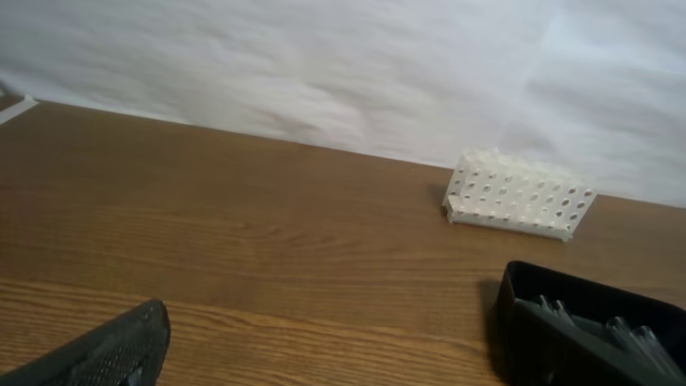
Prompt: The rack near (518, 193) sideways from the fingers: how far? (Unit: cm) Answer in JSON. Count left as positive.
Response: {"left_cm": -22.1}

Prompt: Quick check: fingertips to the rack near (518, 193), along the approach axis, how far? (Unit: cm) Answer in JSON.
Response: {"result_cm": 35.8}

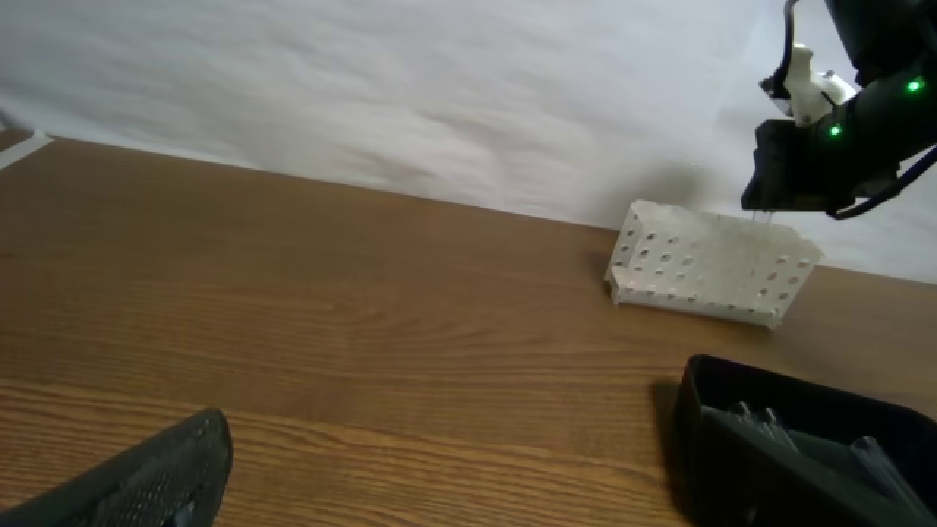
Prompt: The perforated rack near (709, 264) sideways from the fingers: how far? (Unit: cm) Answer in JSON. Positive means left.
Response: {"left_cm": -22.2}

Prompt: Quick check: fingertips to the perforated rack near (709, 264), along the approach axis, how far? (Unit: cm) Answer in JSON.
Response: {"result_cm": 35.7}

